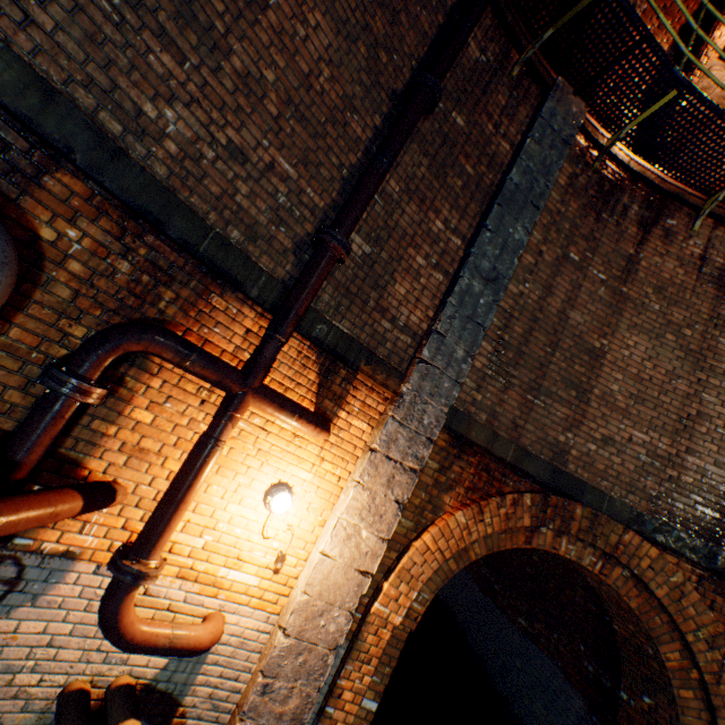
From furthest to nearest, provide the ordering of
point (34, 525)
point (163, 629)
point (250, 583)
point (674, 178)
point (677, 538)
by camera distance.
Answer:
point (674, 178) → point (677, 538) → point (250, 583) → point (163, 629) → point (34, 525)

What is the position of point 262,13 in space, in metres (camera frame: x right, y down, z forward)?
(-0.82, -2.85, 2.96)

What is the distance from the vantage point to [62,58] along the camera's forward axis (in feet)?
7.20

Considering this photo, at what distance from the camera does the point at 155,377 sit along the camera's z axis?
9.54ft

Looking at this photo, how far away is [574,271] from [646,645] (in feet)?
16.0

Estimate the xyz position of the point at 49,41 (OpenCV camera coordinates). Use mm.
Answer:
(-1845, -1891, 2135)

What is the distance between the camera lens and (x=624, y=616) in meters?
4.69

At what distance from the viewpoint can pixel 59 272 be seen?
7.89ft

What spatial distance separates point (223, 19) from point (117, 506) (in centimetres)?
387

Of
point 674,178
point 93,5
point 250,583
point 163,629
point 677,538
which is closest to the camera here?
point 93,5

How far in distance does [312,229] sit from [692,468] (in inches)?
223

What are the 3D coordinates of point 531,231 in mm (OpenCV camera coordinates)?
(2376, -1836, 5086)

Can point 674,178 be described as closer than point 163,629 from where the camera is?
No

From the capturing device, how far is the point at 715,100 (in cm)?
731

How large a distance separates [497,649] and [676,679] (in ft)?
18.6

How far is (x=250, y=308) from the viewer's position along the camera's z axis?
10.9 ft

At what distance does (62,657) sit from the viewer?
9.09 ft

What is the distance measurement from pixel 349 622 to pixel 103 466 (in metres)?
2.79

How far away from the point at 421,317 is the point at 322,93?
8.12 feet

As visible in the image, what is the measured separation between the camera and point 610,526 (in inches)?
177

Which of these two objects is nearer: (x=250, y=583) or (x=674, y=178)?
(x=250, y=583)

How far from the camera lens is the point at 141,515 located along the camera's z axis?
298 centimetres

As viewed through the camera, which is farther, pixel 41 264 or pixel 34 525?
pixel 41 264
